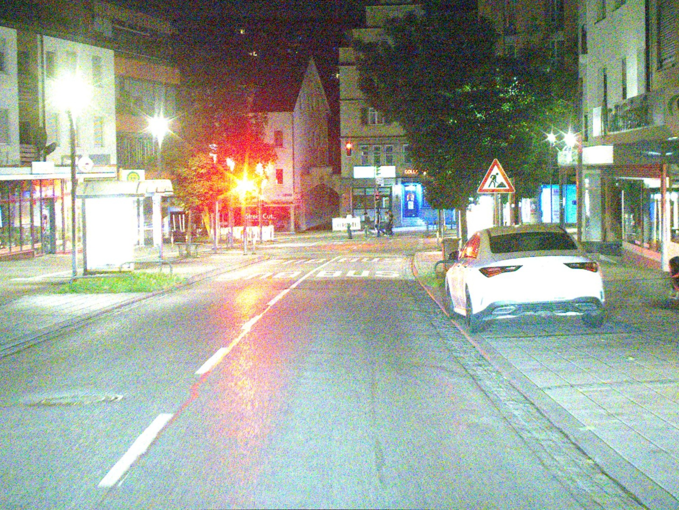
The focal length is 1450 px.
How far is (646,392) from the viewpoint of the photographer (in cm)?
1328

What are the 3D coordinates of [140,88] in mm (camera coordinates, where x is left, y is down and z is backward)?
(10809, -8970, -78846)

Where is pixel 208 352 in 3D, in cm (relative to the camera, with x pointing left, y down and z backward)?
(161, 118, -1781)

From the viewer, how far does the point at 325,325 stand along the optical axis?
74.5 ft

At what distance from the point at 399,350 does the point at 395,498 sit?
10.0m

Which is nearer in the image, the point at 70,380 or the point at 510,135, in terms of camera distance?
the point at 70,380

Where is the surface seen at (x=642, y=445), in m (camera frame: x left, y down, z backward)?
(-2.16, 1.35, -10.44)

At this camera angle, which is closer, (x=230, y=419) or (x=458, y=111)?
(x=230, y=419)

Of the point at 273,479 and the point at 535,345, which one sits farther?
the point at 535,345

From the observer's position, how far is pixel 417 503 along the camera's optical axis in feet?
27.2

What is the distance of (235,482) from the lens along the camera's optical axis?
8784 mm

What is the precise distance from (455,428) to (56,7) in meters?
65.8

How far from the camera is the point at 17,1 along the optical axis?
69.6 metres

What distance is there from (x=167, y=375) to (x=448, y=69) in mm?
20039

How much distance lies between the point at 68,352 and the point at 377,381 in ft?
17.8

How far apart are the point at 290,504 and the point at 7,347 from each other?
1155 cm

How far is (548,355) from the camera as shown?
17208 mm

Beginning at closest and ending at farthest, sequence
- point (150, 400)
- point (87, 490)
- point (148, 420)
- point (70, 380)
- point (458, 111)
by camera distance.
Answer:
point (87, 490) → point (148, 420) → point (150, 400) → point (70, 380) → point (458, 111)

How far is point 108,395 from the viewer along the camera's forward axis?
13.2m

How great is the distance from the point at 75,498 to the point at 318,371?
7.28m

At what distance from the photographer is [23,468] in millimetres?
9227

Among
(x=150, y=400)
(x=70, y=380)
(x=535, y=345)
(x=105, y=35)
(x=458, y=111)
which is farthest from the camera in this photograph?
(x=105, y=35)

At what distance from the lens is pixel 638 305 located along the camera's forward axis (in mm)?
25609
